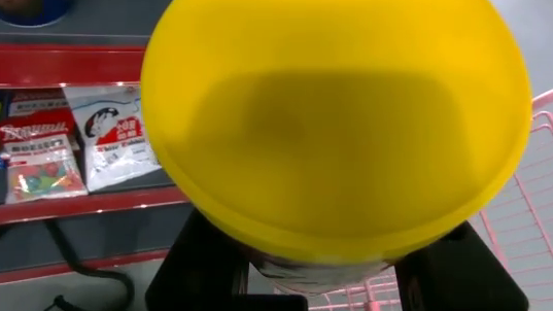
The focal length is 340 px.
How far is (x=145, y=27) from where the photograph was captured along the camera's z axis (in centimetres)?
33.9

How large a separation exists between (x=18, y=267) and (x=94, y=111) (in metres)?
0.584

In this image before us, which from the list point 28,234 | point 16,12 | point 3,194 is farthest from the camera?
point 28,234

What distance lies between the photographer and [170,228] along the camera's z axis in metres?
1.052

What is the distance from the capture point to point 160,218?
1055 millimetres

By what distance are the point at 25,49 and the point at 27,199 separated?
448 mm

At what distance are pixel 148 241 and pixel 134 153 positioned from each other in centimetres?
43.6

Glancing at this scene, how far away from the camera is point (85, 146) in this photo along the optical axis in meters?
0.675

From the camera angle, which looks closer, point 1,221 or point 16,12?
point 16,12

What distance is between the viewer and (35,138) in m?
0.653

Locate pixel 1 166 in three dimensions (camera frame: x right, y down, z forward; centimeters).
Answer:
(-51.4, 2.0, 65.4)

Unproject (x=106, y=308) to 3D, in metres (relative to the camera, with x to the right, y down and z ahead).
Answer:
(-0.498, 0.451, 1.023)

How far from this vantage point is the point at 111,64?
333mm

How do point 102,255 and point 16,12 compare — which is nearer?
point 16,12

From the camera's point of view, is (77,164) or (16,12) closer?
(16,12)

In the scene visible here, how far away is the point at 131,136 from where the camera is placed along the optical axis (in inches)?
27.29

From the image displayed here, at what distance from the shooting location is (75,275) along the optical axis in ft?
3.398

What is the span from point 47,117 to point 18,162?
0.096 m

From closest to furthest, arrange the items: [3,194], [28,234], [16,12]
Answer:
[16,12] < [3,194] < [28,234]

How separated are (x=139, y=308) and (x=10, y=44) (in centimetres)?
93.5

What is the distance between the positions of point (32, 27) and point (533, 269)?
164.7 cm

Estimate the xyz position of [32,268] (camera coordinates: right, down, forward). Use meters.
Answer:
(-0.669, 0.310, 0.961)

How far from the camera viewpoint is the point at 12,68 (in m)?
0.314
